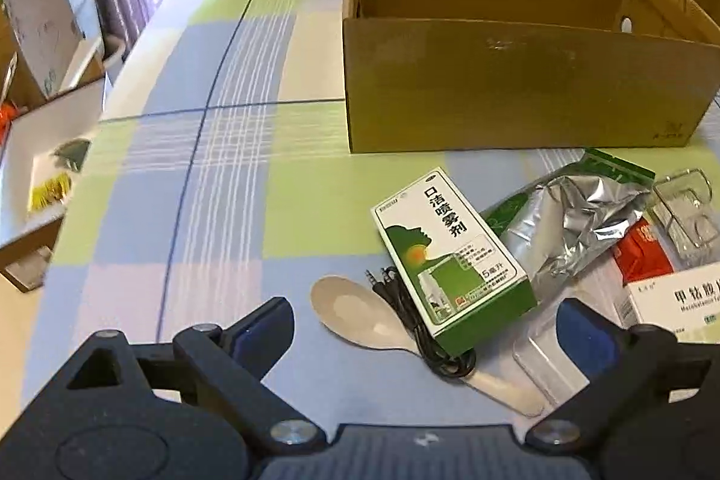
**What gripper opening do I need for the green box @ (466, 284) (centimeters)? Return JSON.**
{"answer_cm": 5.5}

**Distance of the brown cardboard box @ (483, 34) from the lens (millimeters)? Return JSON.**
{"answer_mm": 285}

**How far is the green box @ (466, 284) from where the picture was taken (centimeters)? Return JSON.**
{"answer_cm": 23.0}

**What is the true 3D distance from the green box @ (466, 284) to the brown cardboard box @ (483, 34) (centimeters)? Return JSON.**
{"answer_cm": 16.4}

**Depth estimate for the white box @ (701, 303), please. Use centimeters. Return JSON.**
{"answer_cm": 26.6}

